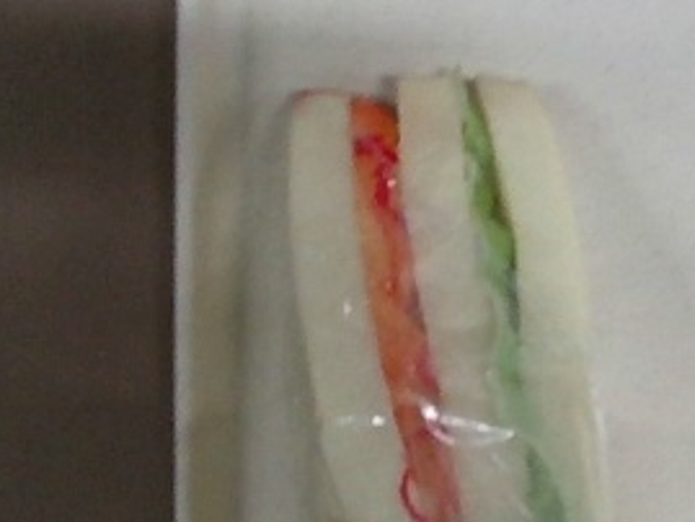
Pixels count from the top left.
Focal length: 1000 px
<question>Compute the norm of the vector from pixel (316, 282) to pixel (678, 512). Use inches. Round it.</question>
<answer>~4 inches</answer>
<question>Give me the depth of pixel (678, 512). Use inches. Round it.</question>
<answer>~9 inches</answer>
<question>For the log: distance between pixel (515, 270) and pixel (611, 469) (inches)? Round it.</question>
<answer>~3 inches</answer>
